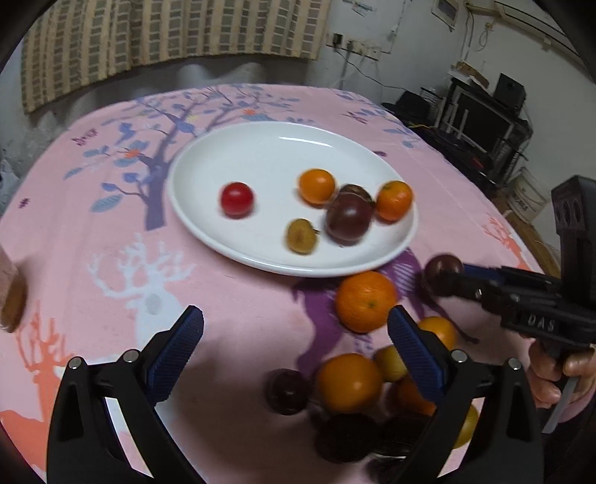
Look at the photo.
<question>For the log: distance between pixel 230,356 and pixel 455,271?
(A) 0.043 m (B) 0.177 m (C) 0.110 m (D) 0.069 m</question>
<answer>(B) 0.177 m</answer>
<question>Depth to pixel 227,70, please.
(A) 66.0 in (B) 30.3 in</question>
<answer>(B) 30.3 in</answer>
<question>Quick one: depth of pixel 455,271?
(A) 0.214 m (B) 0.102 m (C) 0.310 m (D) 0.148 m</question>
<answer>(D) 0.148 m</answer>
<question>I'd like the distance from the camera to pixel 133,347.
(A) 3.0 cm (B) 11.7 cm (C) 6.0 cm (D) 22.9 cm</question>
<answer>(B) 11.7 cm</answer>
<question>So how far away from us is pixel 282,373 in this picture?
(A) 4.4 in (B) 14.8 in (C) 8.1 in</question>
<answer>(A) 4.4 in</answer>
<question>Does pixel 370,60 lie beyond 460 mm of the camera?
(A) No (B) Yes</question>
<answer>(B) Yes</answer>
